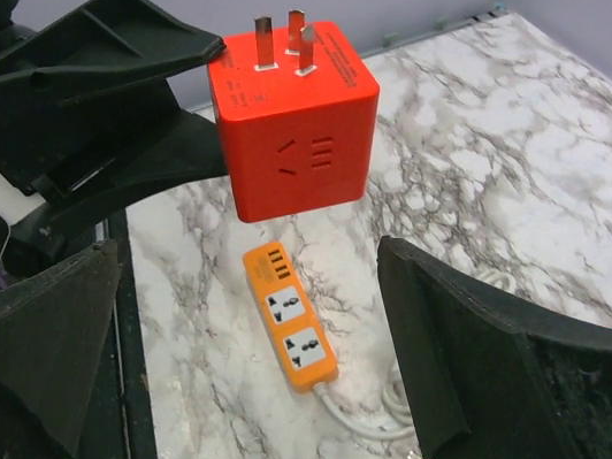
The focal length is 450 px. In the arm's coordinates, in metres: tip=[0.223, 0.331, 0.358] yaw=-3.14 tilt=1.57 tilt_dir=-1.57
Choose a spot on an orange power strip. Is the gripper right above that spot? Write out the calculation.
Orange power strip: pixel (306, 357)
Spot straight below the gripper: (310, 450)
Error right in the image ~ 0.002 m
Error up in the image ~ 0.075 m
Image right, in the arm's axes = (cos(yaw), sin(yaw)) = (cos(-3.14), sin(-3.14)) = (-1.000, -0.002)
Image up, in the arm's axes = (-sin(yaw), cos(yaw)) = (0.002, -1.000)
Move = error right * image right + error up * image up = 0.002 * (-1.000, -0.002) + 0.075 * (0.002, -1.000) = (-0.002, -0.075) m
Goal = tip + move = (0.223, 0.331) + (-0.002, -0.075) = (0.221, 0.256) m
Distance to move = sqrt((-0.002)**2 + (-0.075)**2) = 0.075 m
Lined up (within 0.02 m)? 0.075 >= 0.02, so no
